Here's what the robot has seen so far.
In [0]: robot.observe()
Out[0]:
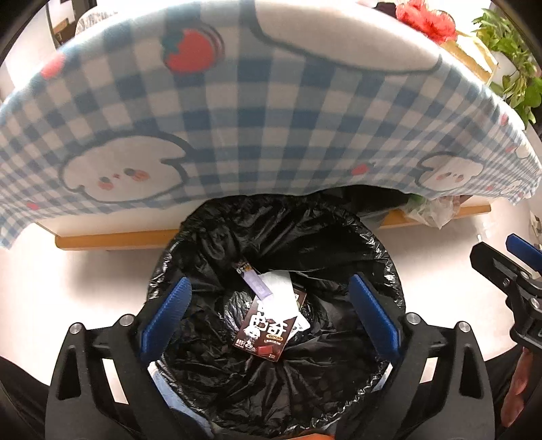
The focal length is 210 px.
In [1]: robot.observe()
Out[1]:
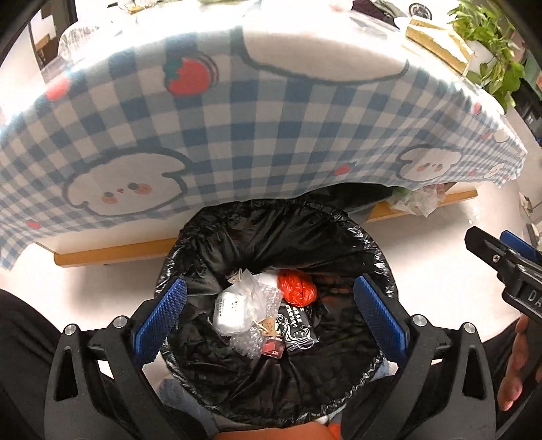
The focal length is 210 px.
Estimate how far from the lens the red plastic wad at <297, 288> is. Approximately 36.3 cm.
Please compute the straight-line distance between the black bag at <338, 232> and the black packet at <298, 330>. Somewhere around 20.5 cm.
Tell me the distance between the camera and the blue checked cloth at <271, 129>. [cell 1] Close to 12.1 cm.
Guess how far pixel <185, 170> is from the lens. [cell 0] Its depth is about 13.5 cm.
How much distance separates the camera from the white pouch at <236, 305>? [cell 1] Around 33.5 cm.
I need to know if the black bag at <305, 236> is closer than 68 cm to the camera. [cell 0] Yep.
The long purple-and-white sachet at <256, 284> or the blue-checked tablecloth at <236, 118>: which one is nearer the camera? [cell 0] That would be the blue-checked tablecloth.
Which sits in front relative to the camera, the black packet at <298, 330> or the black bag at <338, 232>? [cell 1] I'd say the black bag.
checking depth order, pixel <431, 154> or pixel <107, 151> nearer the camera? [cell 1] That would be pixel <107, 151>.
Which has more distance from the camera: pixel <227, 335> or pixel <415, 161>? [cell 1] The farther one is pixel <227, 335>.
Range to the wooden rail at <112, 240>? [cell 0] Maybe 28.6 cm.
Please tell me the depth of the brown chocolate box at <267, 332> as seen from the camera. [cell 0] Its depth is about 35.2 cm.
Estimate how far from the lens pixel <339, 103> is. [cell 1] It's about 10.9 cm away.
